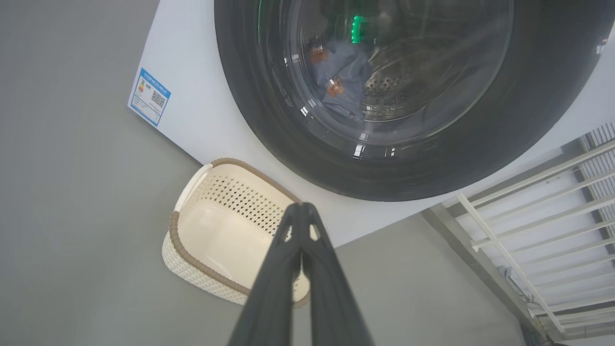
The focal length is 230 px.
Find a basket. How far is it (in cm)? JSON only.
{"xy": [233, 202], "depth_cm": 53.7}
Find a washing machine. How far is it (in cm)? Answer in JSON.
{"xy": [400, 92], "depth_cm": 39.8}
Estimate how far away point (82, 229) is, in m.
0.355
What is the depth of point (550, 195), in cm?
128.6
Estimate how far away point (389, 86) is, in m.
0.404
